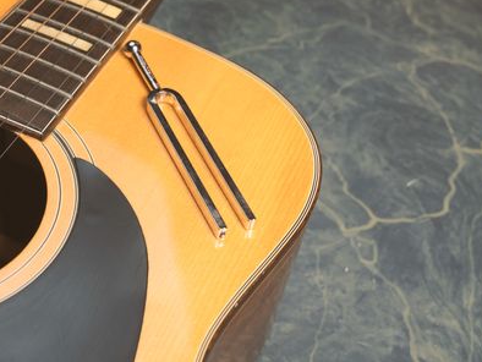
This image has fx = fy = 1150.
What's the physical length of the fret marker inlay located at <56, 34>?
End to end, the fret marker inlay located at <56, 34> spans about 1.4 in.
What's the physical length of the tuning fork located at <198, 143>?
End to end, the tuning fork located at <198, 143> spans about 4.0 in.
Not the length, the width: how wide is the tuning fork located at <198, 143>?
The breadth of the tuning fork located at <198, 143> is about 0.8 in.
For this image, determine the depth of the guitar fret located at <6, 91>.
As far as I can tell, the guitar fret located at <6, 91> is 21.3 in from the camera.
